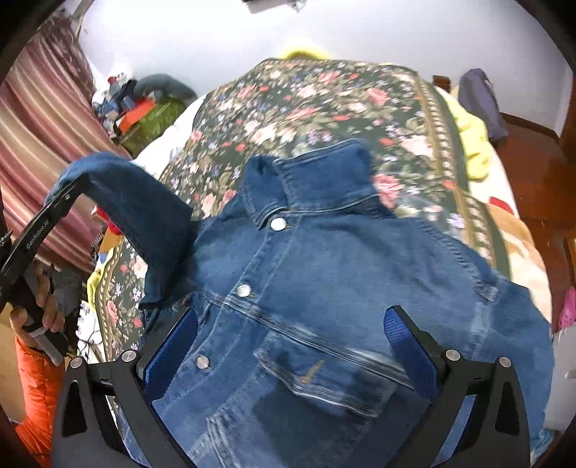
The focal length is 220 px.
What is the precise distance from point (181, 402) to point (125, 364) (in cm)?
15.7

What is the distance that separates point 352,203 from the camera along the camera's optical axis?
0.235m

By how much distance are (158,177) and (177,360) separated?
2.191 ft

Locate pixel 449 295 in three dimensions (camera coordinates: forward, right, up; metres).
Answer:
(0.154, 0.141, -0.047)

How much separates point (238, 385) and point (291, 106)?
1.955 feet

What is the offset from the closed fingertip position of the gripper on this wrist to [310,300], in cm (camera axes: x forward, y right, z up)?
(8.7, 1.9, -2.1)

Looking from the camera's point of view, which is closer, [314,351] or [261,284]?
[314,351]

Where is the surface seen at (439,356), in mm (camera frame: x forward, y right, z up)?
(62, 57, -43)

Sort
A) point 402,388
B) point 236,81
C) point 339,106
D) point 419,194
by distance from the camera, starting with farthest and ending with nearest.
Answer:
point 236,81 > point 339,106 > point 419,194 > point 402,388

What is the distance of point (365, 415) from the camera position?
125mm

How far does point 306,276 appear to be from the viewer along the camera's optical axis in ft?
0.765

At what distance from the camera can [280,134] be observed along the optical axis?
334 mm

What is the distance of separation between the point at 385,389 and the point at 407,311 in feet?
0.235

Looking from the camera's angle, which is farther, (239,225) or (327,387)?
(239,225)

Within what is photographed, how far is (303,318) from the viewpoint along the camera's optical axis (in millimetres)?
207

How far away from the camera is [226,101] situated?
584mm

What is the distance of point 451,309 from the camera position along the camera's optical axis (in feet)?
0.484

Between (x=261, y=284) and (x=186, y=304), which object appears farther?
(x=186, y=304)

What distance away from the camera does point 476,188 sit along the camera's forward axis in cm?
26.4

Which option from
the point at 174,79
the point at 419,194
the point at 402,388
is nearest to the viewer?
the point at 402,388

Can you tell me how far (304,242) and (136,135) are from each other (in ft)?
5.447

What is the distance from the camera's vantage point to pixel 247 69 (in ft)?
3.702

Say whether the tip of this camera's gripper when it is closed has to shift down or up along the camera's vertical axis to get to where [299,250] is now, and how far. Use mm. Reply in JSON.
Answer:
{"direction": "up", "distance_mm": 28}

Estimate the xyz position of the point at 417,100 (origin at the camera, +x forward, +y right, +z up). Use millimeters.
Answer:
(324, 258, 289)

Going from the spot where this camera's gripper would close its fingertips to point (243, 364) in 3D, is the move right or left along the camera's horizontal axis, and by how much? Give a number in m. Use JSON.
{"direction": "left", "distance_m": 0.049}

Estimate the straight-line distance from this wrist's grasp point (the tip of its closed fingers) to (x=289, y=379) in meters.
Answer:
0.092

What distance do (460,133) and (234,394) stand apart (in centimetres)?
49.3
